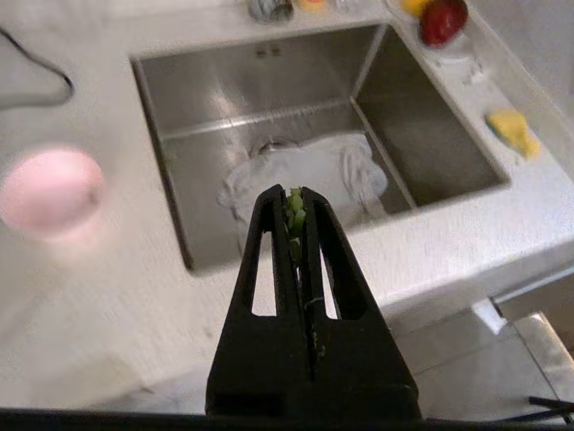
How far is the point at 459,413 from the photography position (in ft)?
3.919

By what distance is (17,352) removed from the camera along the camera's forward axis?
0.397m

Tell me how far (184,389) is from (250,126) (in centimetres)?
59.2

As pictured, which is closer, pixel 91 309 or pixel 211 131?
pixel 91 309

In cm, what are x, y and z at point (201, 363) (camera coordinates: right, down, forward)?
(-9.6, 16.4, 42.0)

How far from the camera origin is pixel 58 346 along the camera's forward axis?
0.407 meters

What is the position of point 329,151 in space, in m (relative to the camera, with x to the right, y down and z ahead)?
(0.092, -0.141, 0.862)

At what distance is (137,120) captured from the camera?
1.916 feet

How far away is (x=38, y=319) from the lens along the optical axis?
0.418 metres

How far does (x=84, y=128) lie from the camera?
56.3cm

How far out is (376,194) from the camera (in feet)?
2.737

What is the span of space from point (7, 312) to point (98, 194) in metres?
0.179

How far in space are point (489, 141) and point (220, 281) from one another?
0.491 meters

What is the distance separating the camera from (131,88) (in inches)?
24.06

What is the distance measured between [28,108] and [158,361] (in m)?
0.439

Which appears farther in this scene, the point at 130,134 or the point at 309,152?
the point at 309,152
